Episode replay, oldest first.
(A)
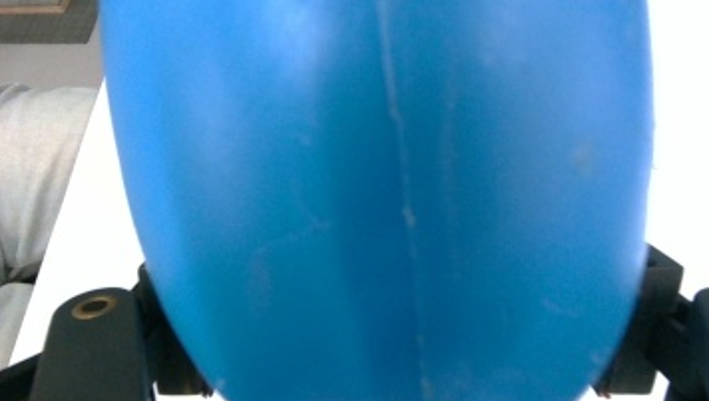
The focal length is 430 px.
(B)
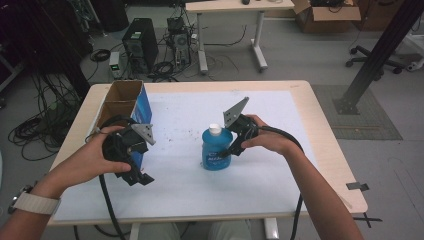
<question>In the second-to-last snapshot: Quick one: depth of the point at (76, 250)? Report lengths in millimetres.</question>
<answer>Around 205 millimeters.</answer>
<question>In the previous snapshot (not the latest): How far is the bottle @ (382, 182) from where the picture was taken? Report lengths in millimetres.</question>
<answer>Around 52 millimeters.</answer>
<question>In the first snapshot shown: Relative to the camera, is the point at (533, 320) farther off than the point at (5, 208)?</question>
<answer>No.</answer>
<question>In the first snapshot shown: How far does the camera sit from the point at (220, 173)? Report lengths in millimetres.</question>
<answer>Around 54 millimeters.</answer>
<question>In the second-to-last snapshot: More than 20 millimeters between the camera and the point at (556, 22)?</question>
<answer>Yes.</answer>
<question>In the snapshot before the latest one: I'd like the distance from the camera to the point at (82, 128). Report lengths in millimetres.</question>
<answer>Around 397 millimeters.</answer>
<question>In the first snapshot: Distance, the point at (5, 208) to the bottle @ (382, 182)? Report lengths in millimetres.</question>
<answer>Around 458 millimeters.</answer>
